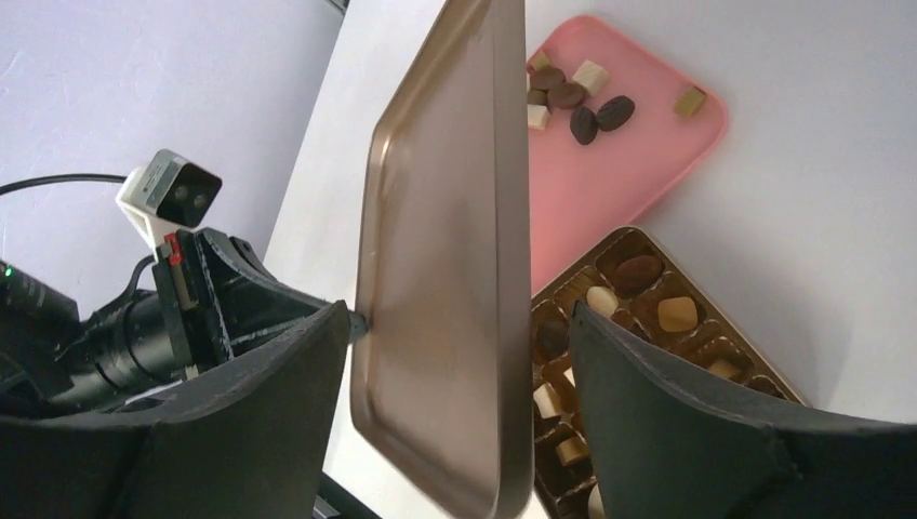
[request] Which side of the frame, right or left, is free of the pink tray at <638, 162>?
a. left
b. right
[reply] a. left
[request] To centre the pink tray at <638, 162> in the next shot, should the wrist yaw left or right?
a. right
b. left
[reply] a. right
